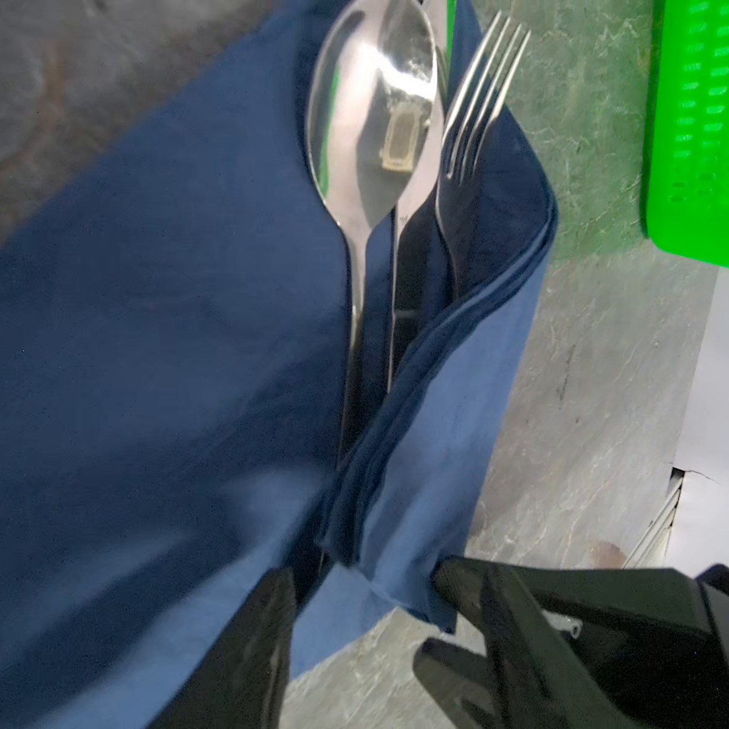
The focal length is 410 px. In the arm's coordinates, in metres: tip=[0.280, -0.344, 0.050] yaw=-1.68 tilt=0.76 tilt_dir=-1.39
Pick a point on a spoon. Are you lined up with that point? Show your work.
Spoon: pixel (374, 82)
Where the gripper would land if lowered vertically: (296, 523)
Gap right in the picture ≈ 0.018 m
Gap up in the picture ≈ 0.105 m
Picture right, in the arm's axes = (cos(yaw), sin(yaw)) = (cos(-1.68), sin(-1.68)) = (-0.109, -0.994)
Picture up, in the arm's axes = (-sin(yaw), cos(yaw)) = (0.994, -0.109)
Move = gap right * picture right + gap up * picture up = 0.018 * (-0.109, -0.994) + 0.105 * (0.994, -0.109) = (0.102, -0.029) m
Target = tip + move = (0.280, -0.344) + (0.102, -0.029) = (0.382, -0.373) m
Length of the move = sqrt(0.102^2 + (-0.029)^2) = 0.106 m
Lined up (within 0.02 m)? 0.106 >= 0.02, so no
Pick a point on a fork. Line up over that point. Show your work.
Fork: pixel (479, 99)
Where the gripper would land if lowered vertically: (296, 523)
Gap right in the picture ≈ 0.068 m
Gap up in the picture ≈ 0.112 m
Picture right, in the arm's axes = (cos(yaw), sin(yaw)) = (cos(-1.68), sin(-1.68)) = (-0.109, -0.994)
Picture up, in the arm's axes = (-sin(yaw), cos(yaw)) = (0.994, -0.109)
Move = gap right * picture right + gap up * picture up = 0.068 * (-0.109, -0.994) + 0.112 * (0.994, -0.109) = (0.104, -0.080) m
Target = tip + move = (0.280, -0.344) + (0.104, -0.080) = (0.384, -0.424) m
Length of the move = sqrt(0.104^2 + (-0.080)^2) = 0.131 m
Already lined up (within 0.02 m)? 0.131 >= 0.02, so no
